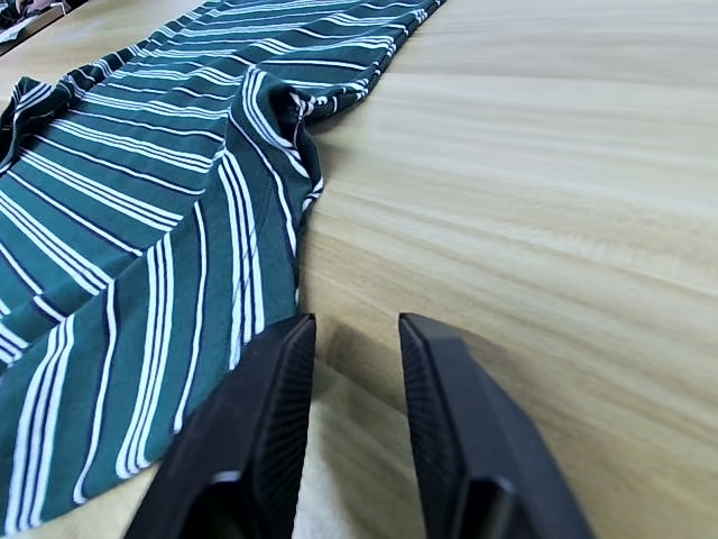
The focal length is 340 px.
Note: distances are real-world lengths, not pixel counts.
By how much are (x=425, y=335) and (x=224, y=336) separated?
0.257 ft

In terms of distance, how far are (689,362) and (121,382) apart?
0.179 meters

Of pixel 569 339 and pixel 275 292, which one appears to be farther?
pixel 275 292

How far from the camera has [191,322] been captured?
0.133 meters

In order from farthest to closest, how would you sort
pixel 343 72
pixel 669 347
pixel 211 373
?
1. pixel 343 72
2. pixel 211 373
3. pixel 669 347

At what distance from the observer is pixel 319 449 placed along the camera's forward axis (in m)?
0.101

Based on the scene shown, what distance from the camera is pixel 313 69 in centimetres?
21.9

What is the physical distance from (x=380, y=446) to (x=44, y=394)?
12.9cm

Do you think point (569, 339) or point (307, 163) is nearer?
point (569, 339)

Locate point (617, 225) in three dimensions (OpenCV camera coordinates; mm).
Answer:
(84, -22, 111)

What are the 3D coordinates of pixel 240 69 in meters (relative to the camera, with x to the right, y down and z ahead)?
(-0.085, -0.160, 0.246)

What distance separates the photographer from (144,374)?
12.7 cm

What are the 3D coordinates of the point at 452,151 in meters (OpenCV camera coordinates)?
(0.041, -0.062, 0.150)

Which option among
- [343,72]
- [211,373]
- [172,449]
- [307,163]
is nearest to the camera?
[172,449]

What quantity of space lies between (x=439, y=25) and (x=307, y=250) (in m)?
0.181

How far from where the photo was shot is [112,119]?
27.1 centimetres

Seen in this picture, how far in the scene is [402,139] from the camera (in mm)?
163

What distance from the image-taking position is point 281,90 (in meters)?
0.161

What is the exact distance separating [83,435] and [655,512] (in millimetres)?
171

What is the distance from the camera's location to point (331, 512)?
0.092 meters

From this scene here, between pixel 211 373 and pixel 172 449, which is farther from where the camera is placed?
pixel 211 373

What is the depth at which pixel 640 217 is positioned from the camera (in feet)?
0.361
